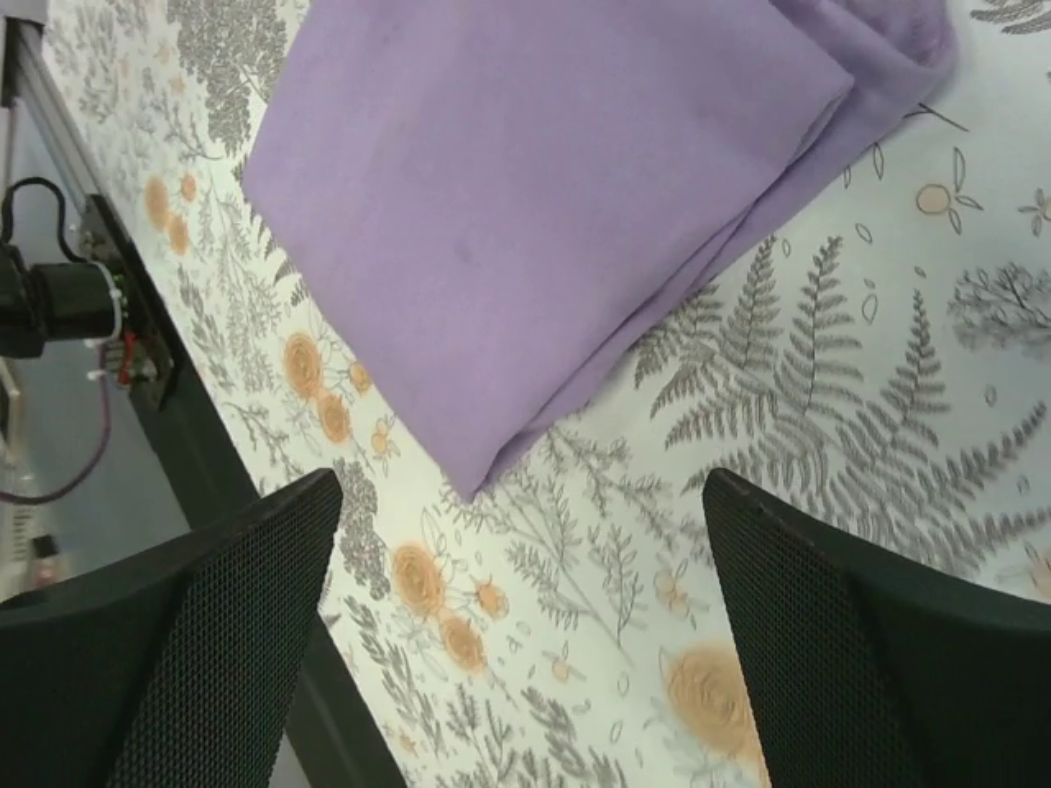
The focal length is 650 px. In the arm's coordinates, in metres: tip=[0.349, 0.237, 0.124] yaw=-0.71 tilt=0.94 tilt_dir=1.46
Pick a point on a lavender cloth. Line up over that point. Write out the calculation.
Lavender cloth: pixel (498, 184)
Where the gripper would land: (705, 421)
Gap right in the picture ~ -0.085 m
Gap up in the picture ~ 0.090 m
Picture right, in the arm's axes = (cos(yaw), sin(yaw)) = (cos(-0.71), sin(-0.71)) = (0.758, -0.652)
Picture up, in the arm's axes = (-sin(yaw), cos(yaw)) = (0.652, 0.758)
Move = gap right * picture right + gap up * picture up = -0.085 * (0.758, -0.652) + 0.090 * (0.652, 0.758) = (-0.006, 0.124) m
New position = tip + move = (0.349, 0.237) + (-0.006, 0.124) = (0.343, 0.361) m
Length of the move = sqrt((-0.006)**2 + 0.124**2) = 0.124 m
Lined up to begin with (within 0.02 m)? 0.124 >= 0.02, so no
